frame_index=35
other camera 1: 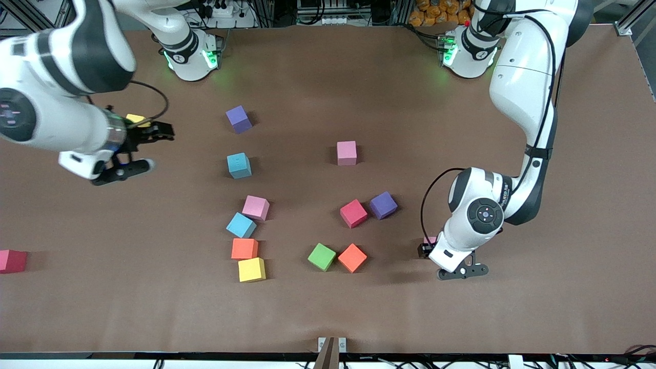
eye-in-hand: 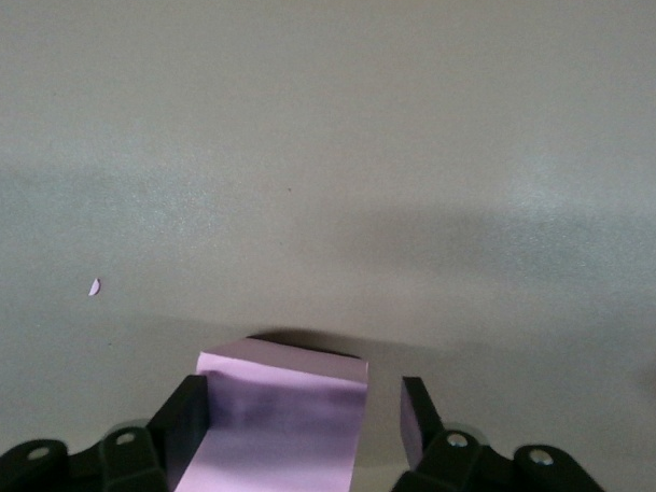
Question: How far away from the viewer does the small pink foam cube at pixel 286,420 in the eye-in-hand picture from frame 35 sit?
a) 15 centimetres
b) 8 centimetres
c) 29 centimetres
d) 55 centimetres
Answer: a

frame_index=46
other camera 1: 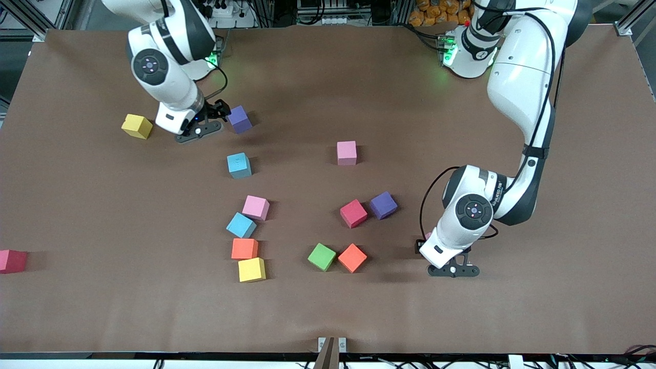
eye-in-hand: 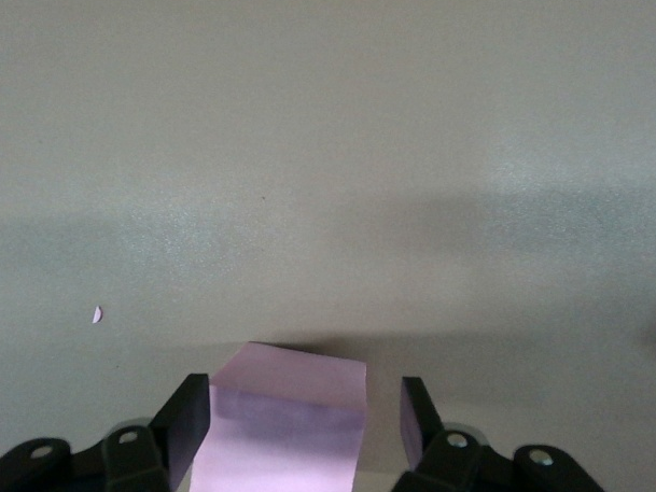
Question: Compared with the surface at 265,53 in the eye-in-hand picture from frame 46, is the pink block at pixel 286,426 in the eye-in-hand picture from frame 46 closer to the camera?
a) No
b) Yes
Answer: b

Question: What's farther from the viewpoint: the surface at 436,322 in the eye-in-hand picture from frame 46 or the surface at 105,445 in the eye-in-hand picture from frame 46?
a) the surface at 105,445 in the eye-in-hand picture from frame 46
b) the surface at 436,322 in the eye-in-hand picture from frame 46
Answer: b

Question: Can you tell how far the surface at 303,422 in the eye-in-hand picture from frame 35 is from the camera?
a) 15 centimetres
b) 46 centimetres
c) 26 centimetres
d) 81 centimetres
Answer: a

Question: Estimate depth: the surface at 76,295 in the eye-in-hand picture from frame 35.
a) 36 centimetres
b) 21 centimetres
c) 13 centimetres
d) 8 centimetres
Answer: b

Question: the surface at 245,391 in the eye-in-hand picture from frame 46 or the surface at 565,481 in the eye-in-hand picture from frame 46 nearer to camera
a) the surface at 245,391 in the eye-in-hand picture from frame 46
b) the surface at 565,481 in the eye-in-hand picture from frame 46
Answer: b

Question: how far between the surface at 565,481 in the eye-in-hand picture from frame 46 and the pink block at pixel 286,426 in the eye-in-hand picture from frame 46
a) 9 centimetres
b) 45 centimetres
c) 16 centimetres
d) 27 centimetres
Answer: a

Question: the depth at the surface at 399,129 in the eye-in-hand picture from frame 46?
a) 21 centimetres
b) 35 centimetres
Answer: a

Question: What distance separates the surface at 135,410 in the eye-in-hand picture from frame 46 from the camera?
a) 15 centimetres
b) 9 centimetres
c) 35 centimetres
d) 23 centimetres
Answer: d

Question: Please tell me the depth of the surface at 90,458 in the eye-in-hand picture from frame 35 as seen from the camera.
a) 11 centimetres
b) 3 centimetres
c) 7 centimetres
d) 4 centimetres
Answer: a

